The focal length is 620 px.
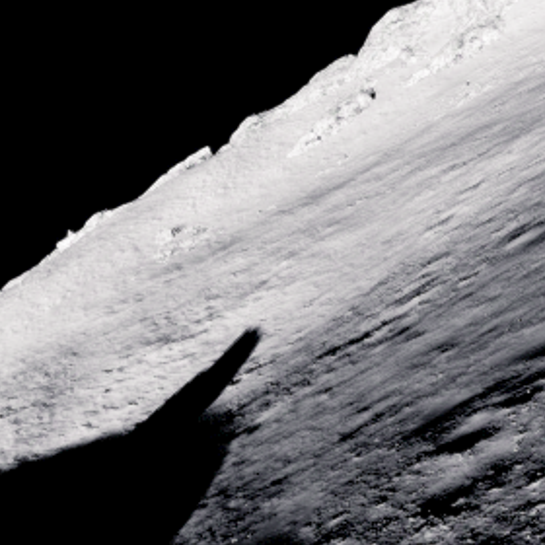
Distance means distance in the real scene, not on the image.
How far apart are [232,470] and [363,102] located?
6580 cm

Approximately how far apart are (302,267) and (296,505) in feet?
101

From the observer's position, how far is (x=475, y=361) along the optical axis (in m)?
9.09

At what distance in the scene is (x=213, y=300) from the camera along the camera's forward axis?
43.6 metres

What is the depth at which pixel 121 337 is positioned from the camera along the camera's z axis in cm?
4703

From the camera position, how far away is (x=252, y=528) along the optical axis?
8.26 m

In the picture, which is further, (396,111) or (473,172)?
(396,111)

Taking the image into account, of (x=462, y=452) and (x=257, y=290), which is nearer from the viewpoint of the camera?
(x=462, y=452)

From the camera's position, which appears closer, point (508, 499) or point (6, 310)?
point (508, 499)

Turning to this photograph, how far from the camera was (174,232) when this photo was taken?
71.8 metres

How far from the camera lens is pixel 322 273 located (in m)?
35.0

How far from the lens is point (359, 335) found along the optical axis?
19291 millimetres

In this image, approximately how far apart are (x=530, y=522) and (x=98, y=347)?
46189 millimetres

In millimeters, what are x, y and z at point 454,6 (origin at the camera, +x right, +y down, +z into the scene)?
(23262, -34145, 79155)

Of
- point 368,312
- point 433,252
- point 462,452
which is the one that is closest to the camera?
point 462,452

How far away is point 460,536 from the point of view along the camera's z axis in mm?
4926

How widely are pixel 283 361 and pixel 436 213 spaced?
10997 millimetres

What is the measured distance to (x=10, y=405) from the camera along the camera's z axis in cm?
4463

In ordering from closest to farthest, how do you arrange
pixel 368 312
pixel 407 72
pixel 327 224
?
pixel 368 312, pixel 327 224, pixel 407 72

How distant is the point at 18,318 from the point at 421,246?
5904 cm

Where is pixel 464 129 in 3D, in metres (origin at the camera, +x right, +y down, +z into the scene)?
(14.99, -11.29, 48.87)

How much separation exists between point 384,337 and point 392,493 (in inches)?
402

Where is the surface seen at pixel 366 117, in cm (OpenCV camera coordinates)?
(1088, -1801, 7178)
